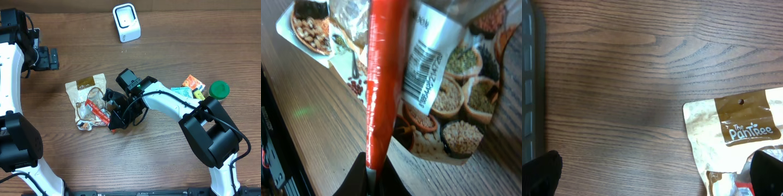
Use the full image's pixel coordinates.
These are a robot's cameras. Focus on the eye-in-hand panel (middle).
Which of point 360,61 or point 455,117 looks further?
point 360,61

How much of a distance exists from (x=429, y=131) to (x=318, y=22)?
104 millimetres

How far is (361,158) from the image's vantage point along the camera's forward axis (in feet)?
0.27

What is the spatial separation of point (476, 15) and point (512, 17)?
0.063 ft

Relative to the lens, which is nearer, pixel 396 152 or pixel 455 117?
pixel 455 117

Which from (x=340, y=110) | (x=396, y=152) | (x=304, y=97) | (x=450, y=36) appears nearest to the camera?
(x=450, y=36)

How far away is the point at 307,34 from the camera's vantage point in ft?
0.38

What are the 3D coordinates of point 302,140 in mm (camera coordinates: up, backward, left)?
(-62, -248, 130)

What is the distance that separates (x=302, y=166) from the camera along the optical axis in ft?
0.86

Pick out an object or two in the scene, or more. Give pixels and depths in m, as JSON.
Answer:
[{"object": "snack bag", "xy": [458, 109], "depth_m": 0.074}, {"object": "thin red packet", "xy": [379, 81], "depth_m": 0.066}]

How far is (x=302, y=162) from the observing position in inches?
10.38

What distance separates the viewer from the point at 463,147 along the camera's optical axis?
0.260 ft

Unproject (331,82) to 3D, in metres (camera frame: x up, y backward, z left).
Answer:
(0.016, -0.177, 0.062)

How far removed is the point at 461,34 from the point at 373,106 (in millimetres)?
41

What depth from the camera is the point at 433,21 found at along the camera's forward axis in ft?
0.20

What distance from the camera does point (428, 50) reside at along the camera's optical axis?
67mm

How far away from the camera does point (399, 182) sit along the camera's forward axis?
63 millimetres

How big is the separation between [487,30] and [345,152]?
0.533 feet
